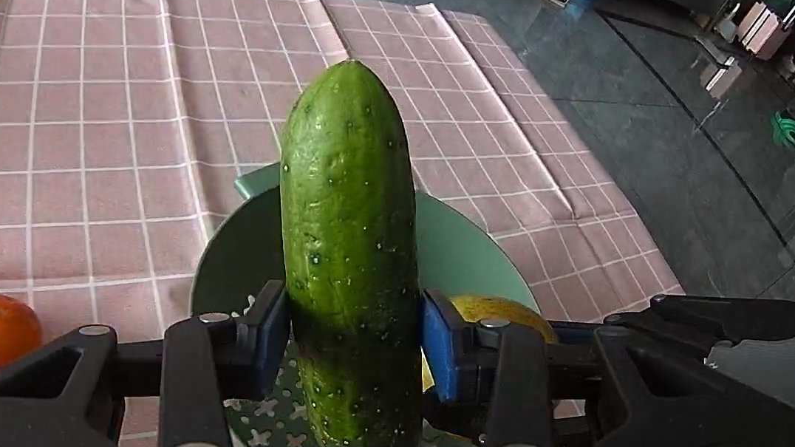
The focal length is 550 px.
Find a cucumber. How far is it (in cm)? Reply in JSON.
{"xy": [346, 184], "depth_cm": 12.4}
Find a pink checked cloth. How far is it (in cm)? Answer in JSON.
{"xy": [51, 144], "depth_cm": 35.0}
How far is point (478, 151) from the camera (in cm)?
52.3
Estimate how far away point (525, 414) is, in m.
0.069
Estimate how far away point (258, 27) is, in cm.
53.0
